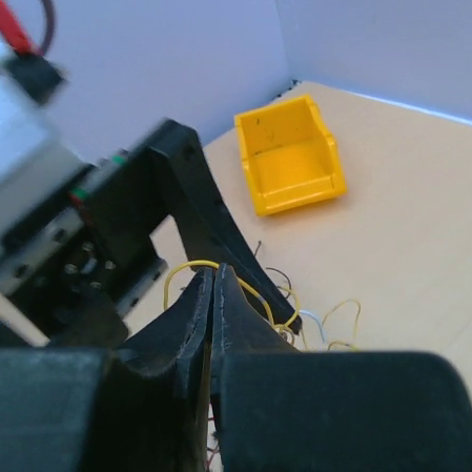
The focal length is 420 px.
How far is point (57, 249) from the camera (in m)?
0.179
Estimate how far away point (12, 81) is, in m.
0.133
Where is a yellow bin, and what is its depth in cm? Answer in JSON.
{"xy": [290, 162], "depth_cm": 63.5}
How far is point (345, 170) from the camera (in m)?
0.589
